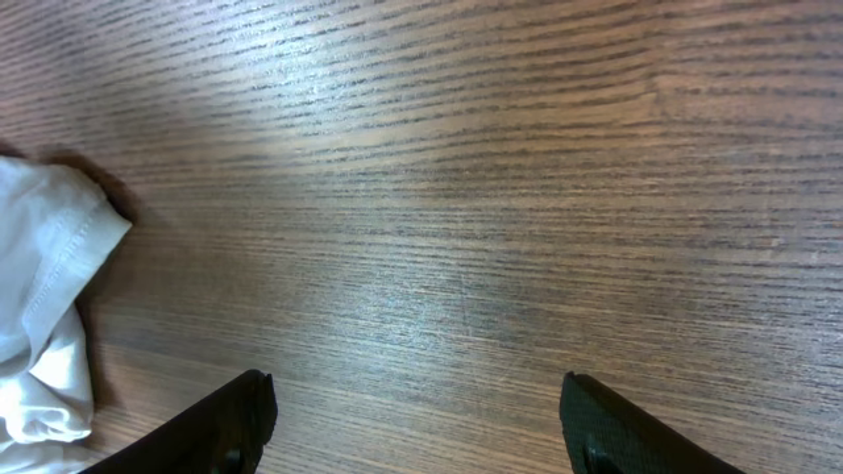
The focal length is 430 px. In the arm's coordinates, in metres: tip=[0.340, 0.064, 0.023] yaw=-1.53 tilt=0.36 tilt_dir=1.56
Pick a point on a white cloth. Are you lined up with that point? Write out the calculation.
White cloth: at (62, 228)
Spot straight below the gripper: (459, 310)
Gap right in the image ≈ -0.164 m
Gap up in the image ≈ 0.004 m
Image right, in the arm's axes = (cos(yaw), sin(yaw)) = (cos(-1.53), sin(-1.53)) = (0.041, -0.999)
Image up, in the arm's axes = (-sin(yaw), cos(yaw)) = (0.999, 0.041)
Move = gap right × image right + gap up × image up = -0.164 × (0.041, -0.999) + 0.004 × (0.999, 0.041) = (-0.003, 0.164) m
Target = tip + move = (0.340, 0.064) + (-0.003, 0.164) = (0.337, 0.228) m
Length of the move = √((-0.003)² + 0.164²) = 0.164 m
Lined up (within 0.02 m)? 0.164 ≥ 0.02, so no
